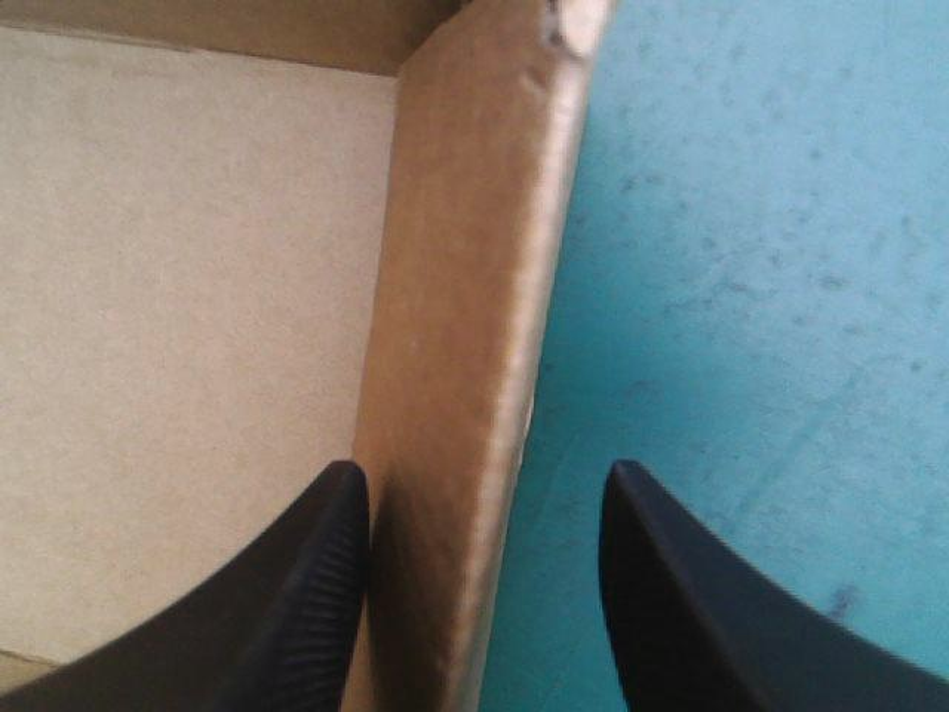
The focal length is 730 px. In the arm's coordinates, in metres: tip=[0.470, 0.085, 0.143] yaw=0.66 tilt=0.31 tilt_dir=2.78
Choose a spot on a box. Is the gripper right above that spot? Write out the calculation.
Box: pixel (282, 211)
Going straight down, the gripper lands at: (481, 514)
Offset right in the picture ≈ -0.061 m
Offset up in the picture ≈ 0.052 m
Picture right, in the arm's axes = (cos(yaw), sin(yaw)) = (cos(0.66), sin(0.66)) = (0.790, 0.613)
Picture up, in the arm's axes = (-sin(yaw), cos(yaw)) = (-0.613, 0.790)
Move = offset right × picture right + offset up × picture up = -0.061 × (0.790, 0.613) + 0.052 × (-0.613, 0.790) = (-0.080, 0.004) m
Target = tip + move = (0.470, 0.085) + (-0.080, 0.004) = (0.390, 0.089) m
Length of the move = √((-0.080)² + 0.004²) = 0.080 m
Lined up (within 0.02 m)? 0.080 ≥ 0.02, so no
